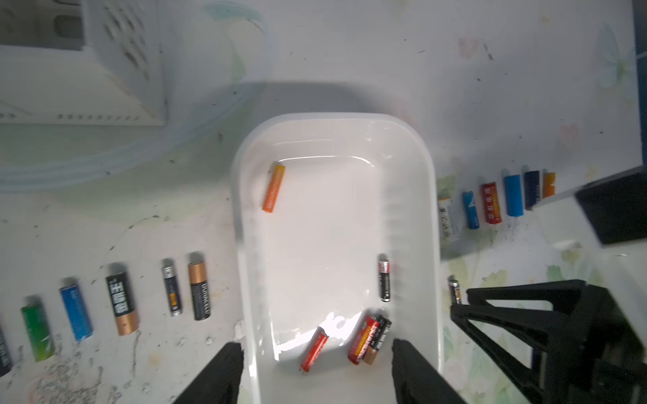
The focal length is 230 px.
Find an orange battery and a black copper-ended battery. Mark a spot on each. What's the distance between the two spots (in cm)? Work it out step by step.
Orange battery: pixel (279, 170), depth ≈ 21.7 cm
Black copper-ended battery: pixel (196, 267), depth ≈ 20.3 cm
Difference across the image ≈ 11.0 cm
Depth difference = 21.7 - 20.3 = 1.4 cm
Distance = √(difference across the image² + depth difference²) = √(11.0² + 1.4²) = 11.1 cm
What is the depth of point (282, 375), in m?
0.226
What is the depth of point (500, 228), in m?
0.292
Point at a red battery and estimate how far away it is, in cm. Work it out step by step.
Position in the image: (490, 197)
Opposite edges: (488, 183), (494, 223)
Size in pixels = √((494 - 488)² + (223 - 183)²) = 40 px
Real size ≈ 4.8 cm
Depth = focal length × real size / size in pixels = 230 × 4.8 / 40 = 27.6 cm
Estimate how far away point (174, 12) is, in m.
0.197
